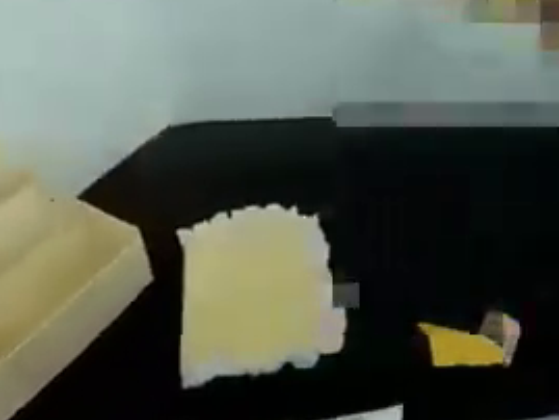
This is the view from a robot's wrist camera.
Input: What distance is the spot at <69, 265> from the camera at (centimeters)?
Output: ~38.8 centimeters.
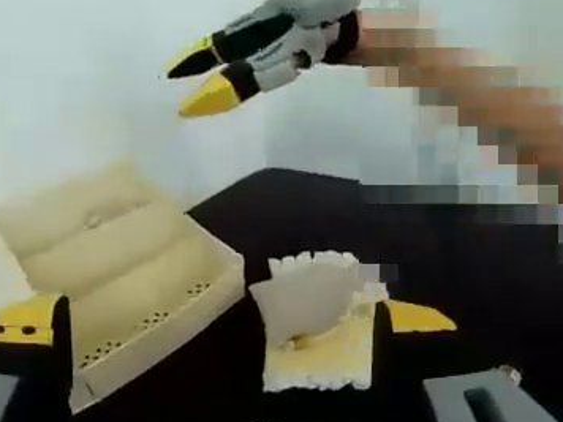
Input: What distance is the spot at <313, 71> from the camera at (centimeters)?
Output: ~62.5 centimeters.
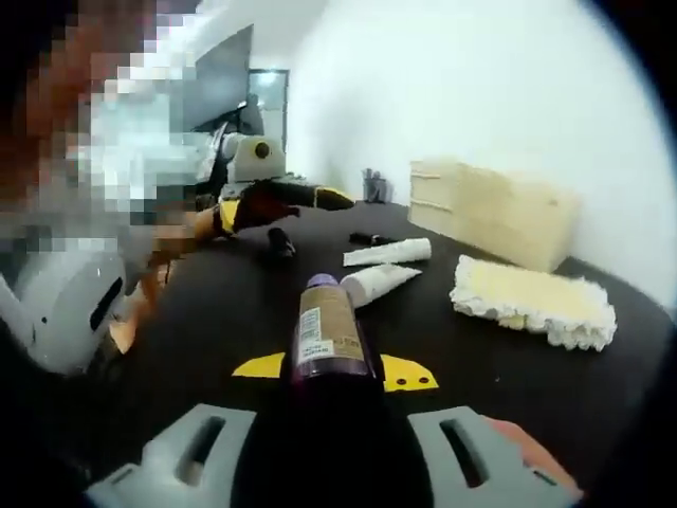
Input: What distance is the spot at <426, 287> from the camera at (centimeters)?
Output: ~21.0 centimeters.
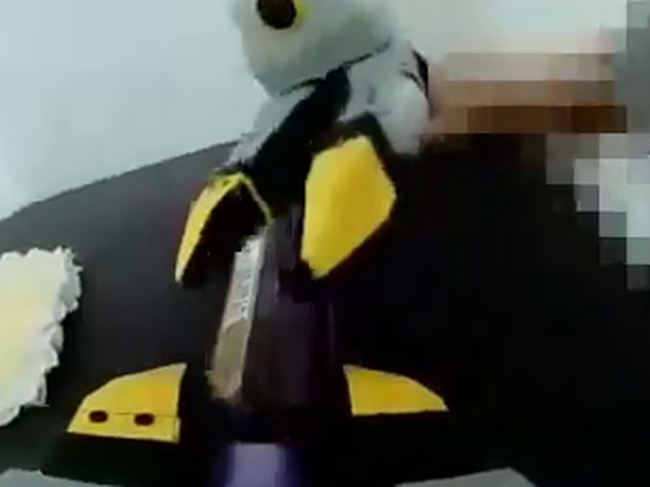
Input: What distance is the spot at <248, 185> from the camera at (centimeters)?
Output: ~18.4 centimeters.
